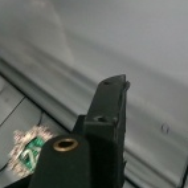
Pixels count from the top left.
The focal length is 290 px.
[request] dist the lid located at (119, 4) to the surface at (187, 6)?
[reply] ~5.8 cm
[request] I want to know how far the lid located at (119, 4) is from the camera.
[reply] ~23.1 cm
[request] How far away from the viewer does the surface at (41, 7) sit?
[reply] ~28.4 cm
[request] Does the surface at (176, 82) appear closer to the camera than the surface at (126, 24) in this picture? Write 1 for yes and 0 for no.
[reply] 1
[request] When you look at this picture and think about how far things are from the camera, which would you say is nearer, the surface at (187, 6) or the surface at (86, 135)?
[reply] the surface at (86, 135)
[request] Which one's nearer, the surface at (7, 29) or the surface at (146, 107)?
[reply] the surface at (146, 107)
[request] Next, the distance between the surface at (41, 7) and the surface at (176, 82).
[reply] ~17.0 cm
